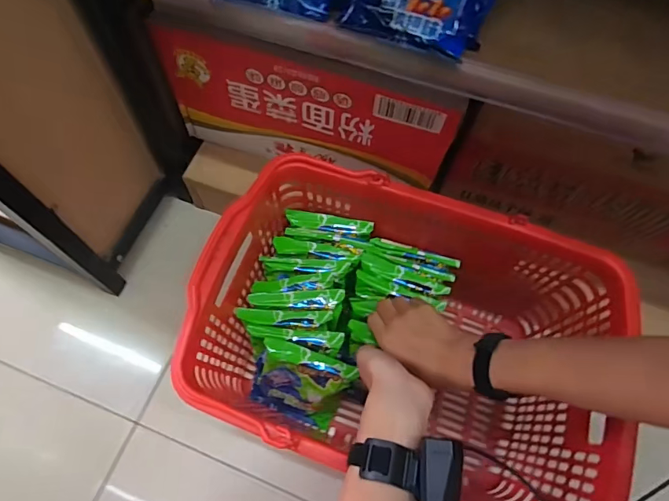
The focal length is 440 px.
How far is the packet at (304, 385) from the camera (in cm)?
62.2
